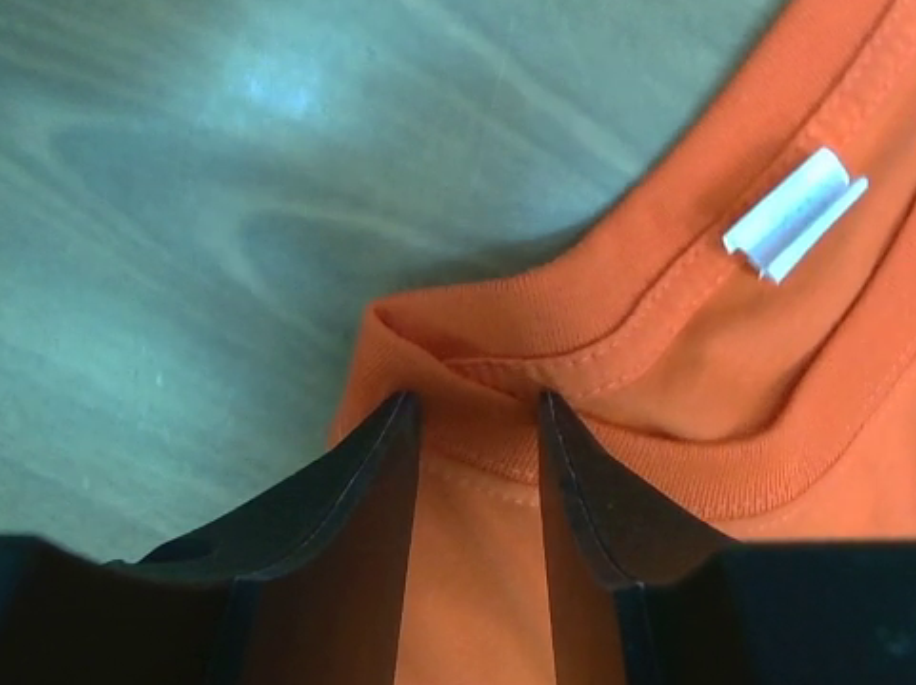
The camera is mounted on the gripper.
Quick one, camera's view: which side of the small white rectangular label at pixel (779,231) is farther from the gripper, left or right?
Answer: right
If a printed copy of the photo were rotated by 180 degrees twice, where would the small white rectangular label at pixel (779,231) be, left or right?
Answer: right
